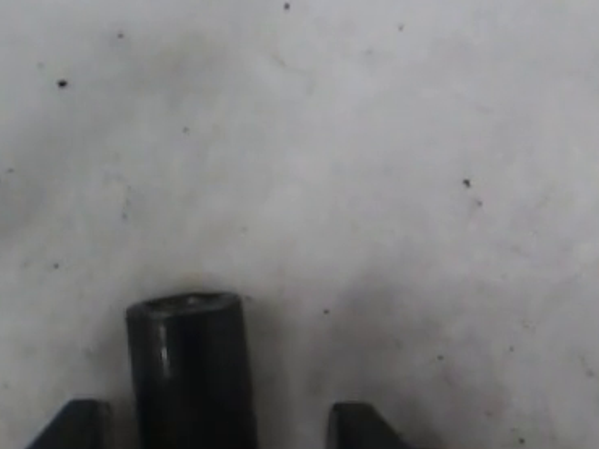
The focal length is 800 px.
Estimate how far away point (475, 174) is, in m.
0.140
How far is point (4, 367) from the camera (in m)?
0.130
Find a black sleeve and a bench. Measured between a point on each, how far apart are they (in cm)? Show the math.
Black sleeve: pixel (195, 365), depth: about 12.0 cm
Bench: pixel (413, 72), depth: about 13.7 cm
Offset in the image plane: about 6.0 cm
Depth offset = 13.7 - 12.0 = 1.7 cm
Distance = sqrt(offset in the image plane^2 + depth offset^2) = sqrt(6.0^2 + 1.7^2) = 6.2 cm
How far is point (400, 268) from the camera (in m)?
0.139
